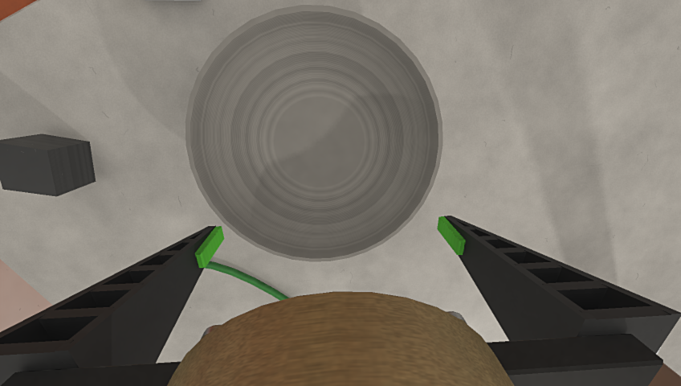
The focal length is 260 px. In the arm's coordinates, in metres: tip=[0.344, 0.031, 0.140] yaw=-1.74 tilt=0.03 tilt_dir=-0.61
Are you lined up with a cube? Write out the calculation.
Cube: at (45, 164)
Going straight down, the gripper lands at: (327, 158)
Offset right in the picture ≈ -0.191 m
Offset up in the picture ≈ 0.011 m, ignoring height (the point only appears below the landing spot because of the viewpoint)
Picture right, in the arm's axes = (cos(yaw), sin(yaw)) = (cos(-1.74), sin(-1.74)) = (-0.168, -0.986)
Picture up, in the arm's axes = (-sin(yaw), cos(yaw)) = (0.986, -0.168)
Move = offset right × picture right + offset up × picture up = -0.191 × (-0.168, -0.986) + 0.011 × (0.986, -0.168) = (0.043, 0.186) m
Target = tip + move = (0.344, 0.031) + (0.043, 0.186) = (0.387, 0.217) m
Length of the move = √(0.043² + 0.186²) = 0.191 m
Lined up (within 0.02 m)? 0.191 ≥ 0.02, so no
